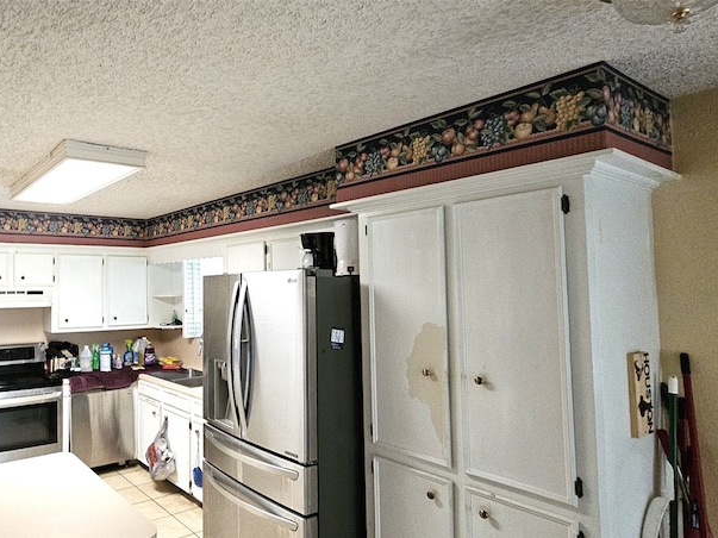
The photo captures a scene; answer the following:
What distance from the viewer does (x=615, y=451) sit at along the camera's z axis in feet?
5.92

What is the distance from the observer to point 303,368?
7.77 feet

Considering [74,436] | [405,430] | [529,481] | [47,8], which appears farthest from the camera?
[74,436]

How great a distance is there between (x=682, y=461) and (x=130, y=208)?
4271 millimetres

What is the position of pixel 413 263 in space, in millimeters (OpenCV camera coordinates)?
(239, -24, 2298)

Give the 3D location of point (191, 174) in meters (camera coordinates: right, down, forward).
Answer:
(-1.03, -0.58, 3.22)

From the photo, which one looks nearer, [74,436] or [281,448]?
[281,448]

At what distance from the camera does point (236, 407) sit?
2.67 m

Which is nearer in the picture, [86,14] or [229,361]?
[86,14]

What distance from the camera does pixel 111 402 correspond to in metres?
4.67

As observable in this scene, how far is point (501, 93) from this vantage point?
201cm

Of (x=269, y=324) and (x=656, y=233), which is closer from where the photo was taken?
(x=656, y=233)

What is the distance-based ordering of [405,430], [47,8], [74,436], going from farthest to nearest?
[74,436] > [405,430] > [47,8]

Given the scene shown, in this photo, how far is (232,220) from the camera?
4.04m

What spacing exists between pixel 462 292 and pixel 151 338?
4360 millimetres

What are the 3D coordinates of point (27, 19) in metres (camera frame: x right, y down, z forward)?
(-0.87, -0.65, 1.37)

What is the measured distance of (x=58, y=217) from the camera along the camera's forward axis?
4.72 m

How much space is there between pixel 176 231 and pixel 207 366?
223 cm

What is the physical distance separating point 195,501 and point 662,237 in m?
3.71

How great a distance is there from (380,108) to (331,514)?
1.82m

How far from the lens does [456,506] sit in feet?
6.97

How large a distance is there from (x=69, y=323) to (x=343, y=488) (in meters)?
3.43

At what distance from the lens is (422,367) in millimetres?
2256
